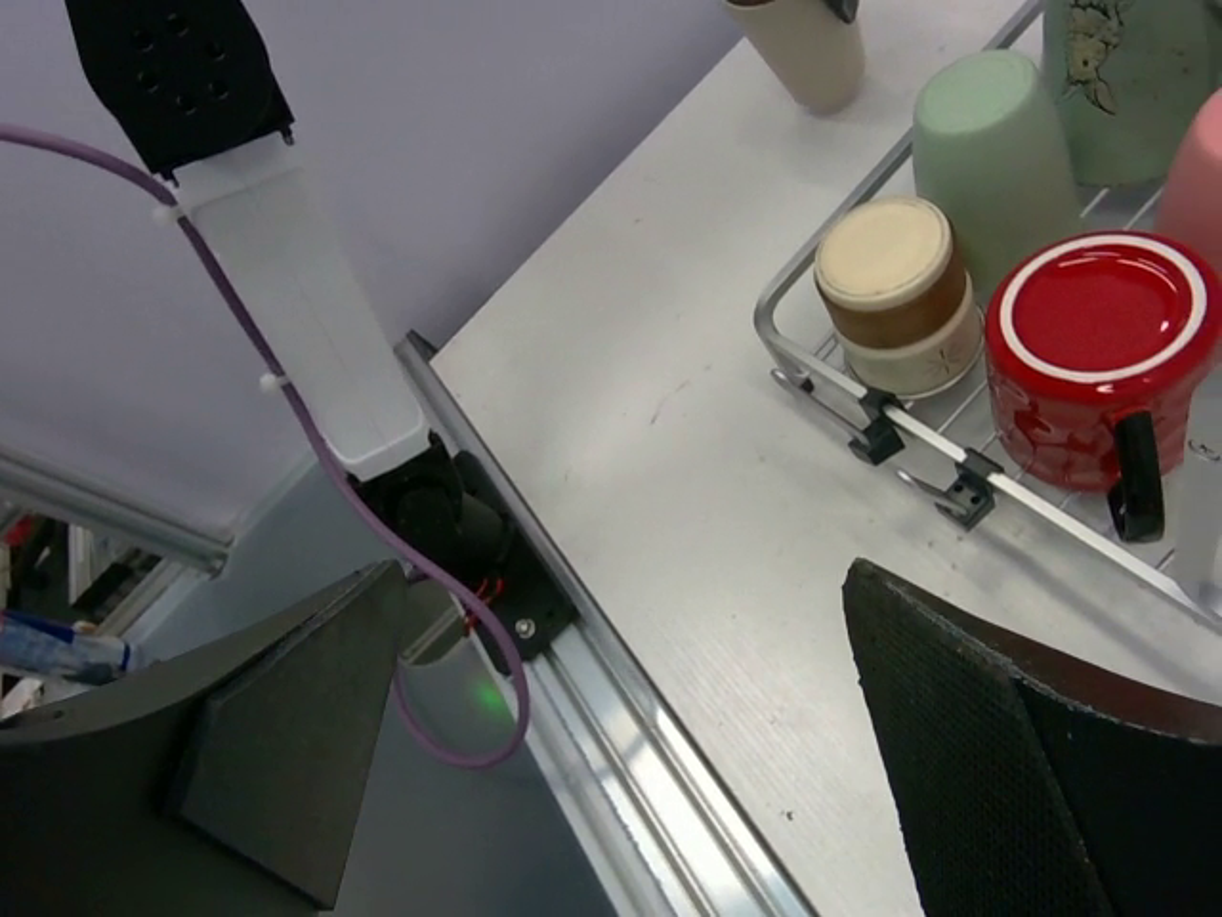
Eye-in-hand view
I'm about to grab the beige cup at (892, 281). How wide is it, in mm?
Around 65 mm.
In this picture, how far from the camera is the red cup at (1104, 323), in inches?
Around 11 in.
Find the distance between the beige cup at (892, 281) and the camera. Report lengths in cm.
Around 34 cm.
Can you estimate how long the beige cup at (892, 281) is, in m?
Around 0.10 m.
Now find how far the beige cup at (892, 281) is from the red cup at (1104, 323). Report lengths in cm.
Around 9 cm.
